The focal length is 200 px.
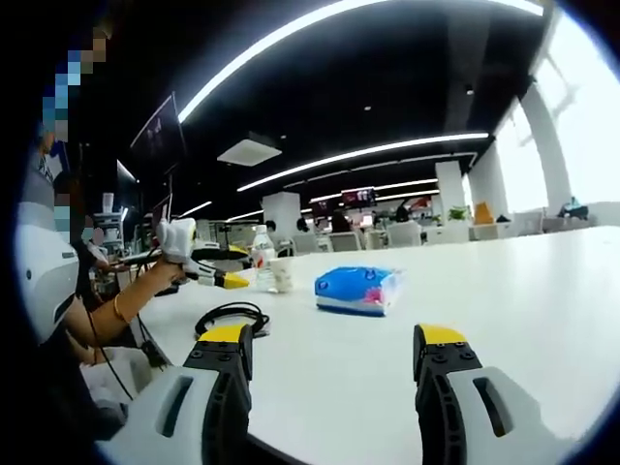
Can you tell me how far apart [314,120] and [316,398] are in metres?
4.008

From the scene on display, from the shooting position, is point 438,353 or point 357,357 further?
point 357,357

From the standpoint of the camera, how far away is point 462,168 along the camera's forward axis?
197.75 inches

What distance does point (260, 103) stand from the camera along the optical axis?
104.44 inches

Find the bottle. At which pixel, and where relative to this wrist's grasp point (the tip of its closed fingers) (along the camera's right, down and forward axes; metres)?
(260, 260), offset (-0.193, 0.010, 0.393)

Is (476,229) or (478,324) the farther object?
(476,229)

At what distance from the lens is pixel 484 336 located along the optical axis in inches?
6.74

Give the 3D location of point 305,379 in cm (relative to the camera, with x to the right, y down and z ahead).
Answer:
(-2.3, 14.5, 16.9)

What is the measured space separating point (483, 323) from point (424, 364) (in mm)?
227

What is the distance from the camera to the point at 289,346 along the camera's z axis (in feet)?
0.789

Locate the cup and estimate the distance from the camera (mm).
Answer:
(282, 275), 489 mm

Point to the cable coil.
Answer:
[228,318]

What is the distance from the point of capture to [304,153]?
4.670 m

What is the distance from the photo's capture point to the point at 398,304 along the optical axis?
340 millimetres

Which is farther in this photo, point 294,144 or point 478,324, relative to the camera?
point 294,144

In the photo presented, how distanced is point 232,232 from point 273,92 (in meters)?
4.089

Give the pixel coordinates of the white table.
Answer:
[504,291]

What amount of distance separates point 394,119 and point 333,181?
2.581m

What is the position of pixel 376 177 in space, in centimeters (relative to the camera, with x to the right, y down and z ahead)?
(132.2, -159.9, 542.8)

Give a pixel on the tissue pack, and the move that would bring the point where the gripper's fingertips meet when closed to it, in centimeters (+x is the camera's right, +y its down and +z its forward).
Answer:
(356, 289), offset (3.7, 3.5, 20.9)

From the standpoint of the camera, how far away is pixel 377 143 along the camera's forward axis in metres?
4.450

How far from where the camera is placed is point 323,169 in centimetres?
535.2
